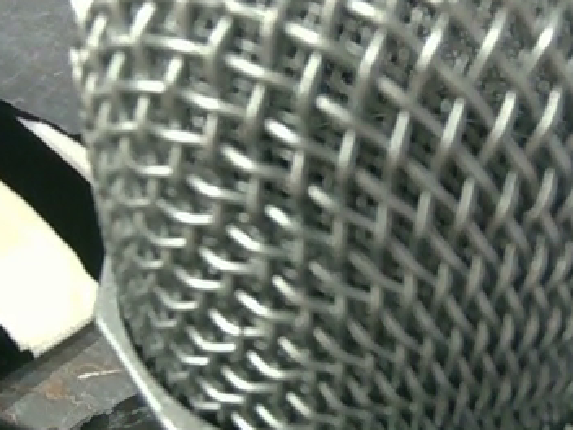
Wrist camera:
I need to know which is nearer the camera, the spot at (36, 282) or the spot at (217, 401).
I'd say the spot at (217, 401).
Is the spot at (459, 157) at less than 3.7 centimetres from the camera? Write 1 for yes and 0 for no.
0
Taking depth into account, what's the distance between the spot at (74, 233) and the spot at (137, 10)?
Roughly 37.8 centimetres.
